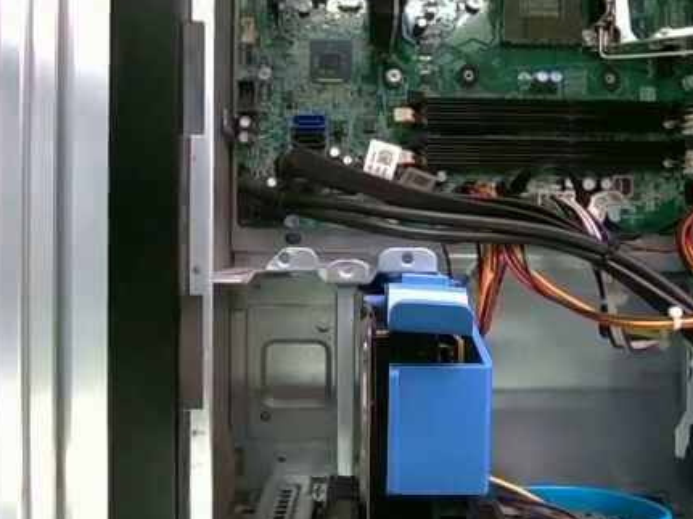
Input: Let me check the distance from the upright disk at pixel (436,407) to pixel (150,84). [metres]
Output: 0.114
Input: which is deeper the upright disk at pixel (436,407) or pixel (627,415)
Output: pixel (627,415)
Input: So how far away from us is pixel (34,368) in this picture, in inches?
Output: 13.8
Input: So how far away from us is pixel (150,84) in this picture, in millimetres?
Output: 172
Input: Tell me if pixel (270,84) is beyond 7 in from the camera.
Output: yep
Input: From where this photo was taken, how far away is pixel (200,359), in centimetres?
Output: 17.9
